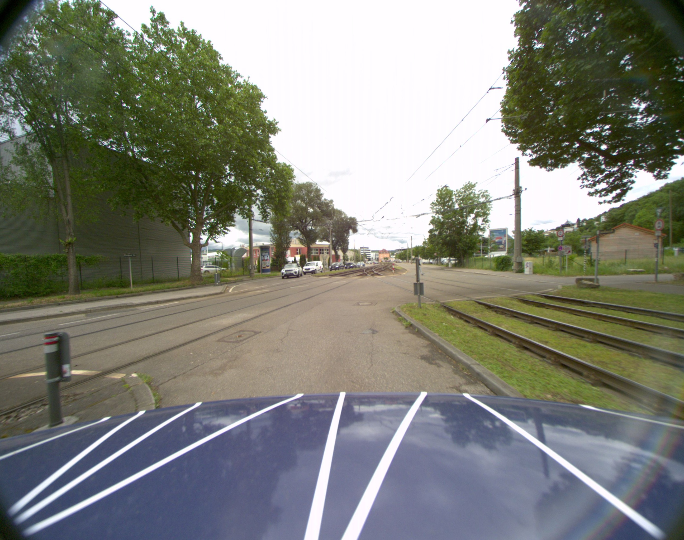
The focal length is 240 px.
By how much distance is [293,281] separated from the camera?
69.6 feet

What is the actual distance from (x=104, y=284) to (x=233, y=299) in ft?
51.2

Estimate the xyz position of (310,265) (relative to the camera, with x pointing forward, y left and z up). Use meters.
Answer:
(33.90, 4.56, 0.99)

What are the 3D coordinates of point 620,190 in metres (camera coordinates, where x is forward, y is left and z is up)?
(12.97, -14.99, 4.43)

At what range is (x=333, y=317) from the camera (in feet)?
24.6

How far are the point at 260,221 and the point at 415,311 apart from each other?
2841 centimetres

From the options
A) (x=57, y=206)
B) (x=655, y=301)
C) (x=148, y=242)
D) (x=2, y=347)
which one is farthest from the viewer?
(x=148, y=242)

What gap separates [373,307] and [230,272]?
105 ft

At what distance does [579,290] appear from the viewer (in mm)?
9959

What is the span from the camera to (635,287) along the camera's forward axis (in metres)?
10.8

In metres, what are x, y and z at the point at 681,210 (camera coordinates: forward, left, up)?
(67.46, -95.04, 17.33)

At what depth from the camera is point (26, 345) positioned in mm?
5607

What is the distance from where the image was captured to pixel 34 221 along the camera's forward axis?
57.0 ft

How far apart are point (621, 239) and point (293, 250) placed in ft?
200

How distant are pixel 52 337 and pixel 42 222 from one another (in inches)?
769

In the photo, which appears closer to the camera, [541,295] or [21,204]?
[541,295]

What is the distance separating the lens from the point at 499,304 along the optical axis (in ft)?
26.4

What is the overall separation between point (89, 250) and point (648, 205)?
128332mm

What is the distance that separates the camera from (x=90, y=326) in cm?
724

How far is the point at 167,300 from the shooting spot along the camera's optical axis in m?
11.8

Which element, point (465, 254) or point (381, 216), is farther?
point (465, 254)

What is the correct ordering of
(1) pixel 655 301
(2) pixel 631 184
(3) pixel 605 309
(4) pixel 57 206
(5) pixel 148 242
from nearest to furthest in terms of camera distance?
(3) pixel 605 309 < (1) pixel 655 301 < (2) pixel 631 184 < (4) pixel 57 206 < (5) pixel 148 242
